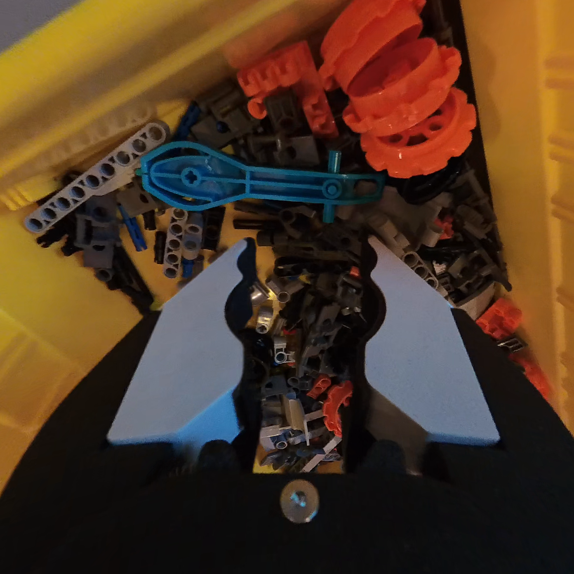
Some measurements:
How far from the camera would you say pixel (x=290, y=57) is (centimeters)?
~10.7cm.
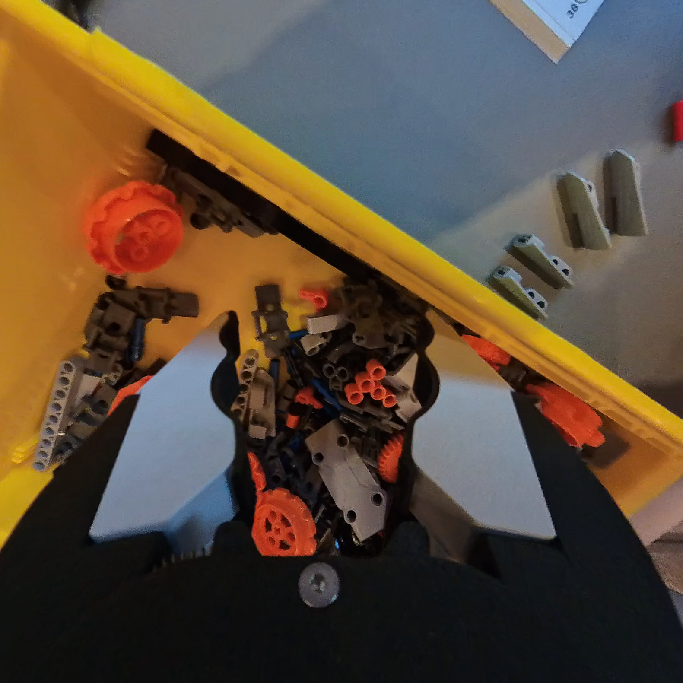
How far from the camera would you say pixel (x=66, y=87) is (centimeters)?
~8.8cm.
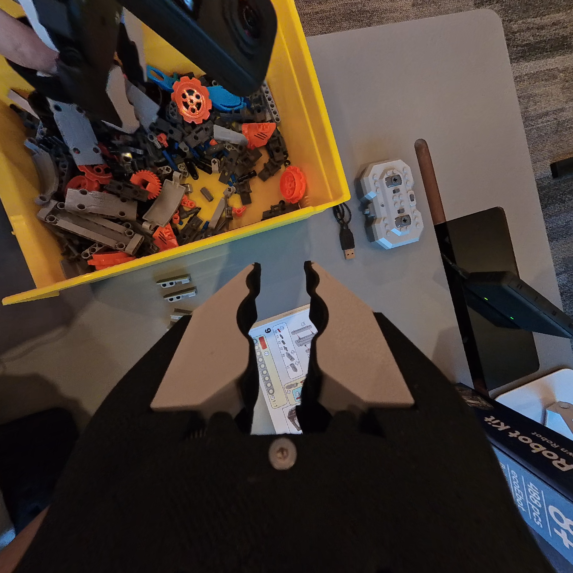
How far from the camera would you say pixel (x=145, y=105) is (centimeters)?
~22.9cm.
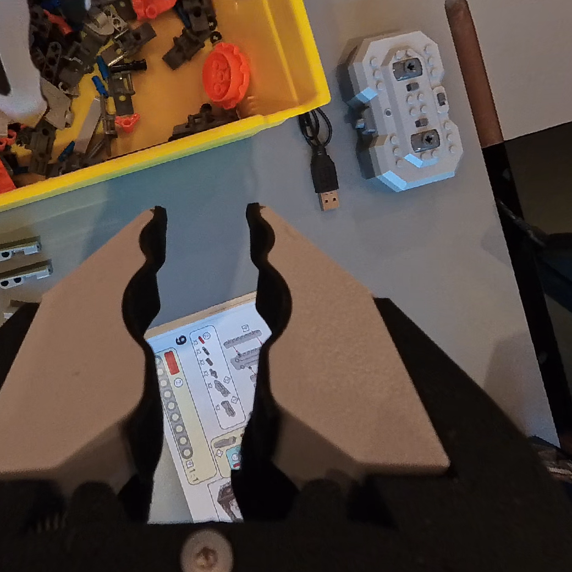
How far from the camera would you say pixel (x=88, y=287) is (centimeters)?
~9.2cm.
